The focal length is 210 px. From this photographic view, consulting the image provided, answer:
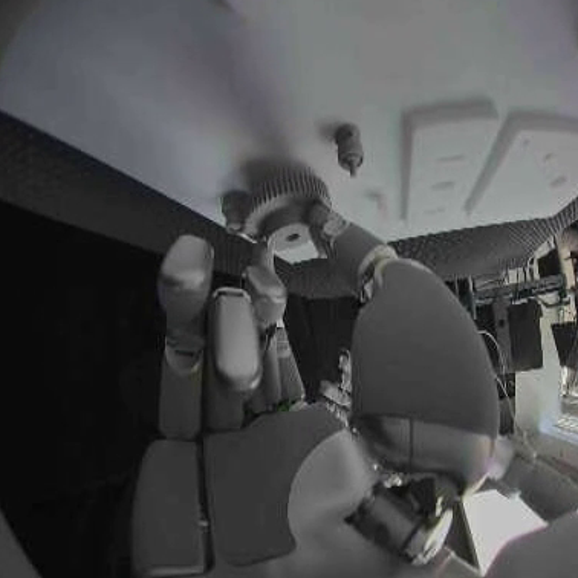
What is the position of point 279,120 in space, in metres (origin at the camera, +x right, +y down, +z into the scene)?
(-0.006, -0.066, 0.088)

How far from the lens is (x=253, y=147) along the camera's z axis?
104mm

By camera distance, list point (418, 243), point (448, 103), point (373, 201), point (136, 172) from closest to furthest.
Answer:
point (448, 103) → point (136, 172) → point (373, 201) → point (418, 243)

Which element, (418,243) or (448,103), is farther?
(418,243)

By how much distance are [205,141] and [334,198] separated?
9.8 centimetres

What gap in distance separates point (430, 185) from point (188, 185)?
0.170 meters

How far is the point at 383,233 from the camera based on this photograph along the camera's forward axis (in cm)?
20.9

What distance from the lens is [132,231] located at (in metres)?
0.181

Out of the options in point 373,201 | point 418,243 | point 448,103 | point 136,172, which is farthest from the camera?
point 418,243

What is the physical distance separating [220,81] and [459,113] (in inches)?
4.37

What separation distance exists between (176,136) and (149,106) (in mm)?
22

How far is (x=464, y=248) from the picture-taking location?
0.250m

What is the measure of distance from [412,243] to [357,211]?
0.432 feet

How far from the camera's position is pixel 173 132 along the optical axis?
86mm

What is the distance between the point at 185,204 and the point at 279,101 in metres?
0.104

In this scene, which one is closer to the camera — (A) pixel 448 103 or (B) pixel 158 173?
(A) pixel 448 103

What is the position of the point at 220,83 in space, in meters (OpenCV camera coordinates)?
(-0.030, -0.068, 0.067)

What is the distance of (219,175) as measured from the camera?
0.122 m

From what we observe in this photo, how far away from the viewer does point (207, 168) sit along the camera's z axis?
0.116 m

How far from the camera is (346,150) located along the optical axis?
0.088m

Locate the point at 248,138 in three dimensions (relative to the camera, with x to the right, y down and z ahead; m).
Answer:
(-0.022, -0.064, 0.097)

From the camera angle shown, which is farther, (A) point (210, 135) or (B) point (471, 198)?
(B) point (471, 198)

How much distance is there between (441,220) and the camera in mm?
169
